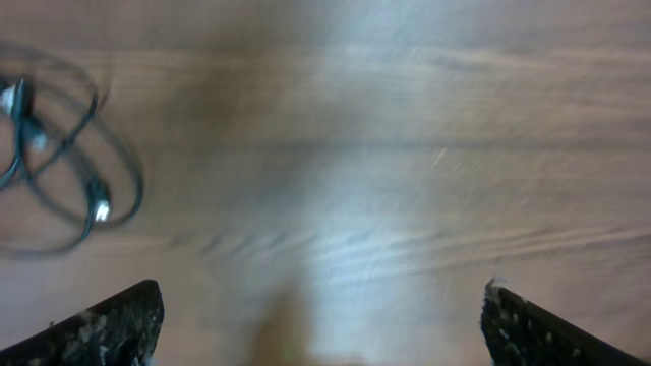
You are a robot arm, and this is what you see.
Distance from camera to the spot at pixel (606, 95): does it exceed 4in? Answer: Yes.
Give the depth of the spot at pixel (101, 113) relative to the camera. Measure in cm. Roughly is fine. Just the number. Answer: 26
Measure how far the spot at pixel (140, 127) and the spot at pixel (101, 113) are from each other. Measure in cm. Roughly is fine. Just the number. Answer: 3
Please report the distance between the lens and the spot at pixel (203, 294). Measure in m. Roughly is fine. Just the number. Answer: 0.34
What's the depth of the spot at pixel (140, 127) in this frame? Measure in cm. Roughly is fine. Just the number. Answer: 27
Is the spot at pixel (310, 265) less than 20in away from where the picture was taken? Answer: Yes.
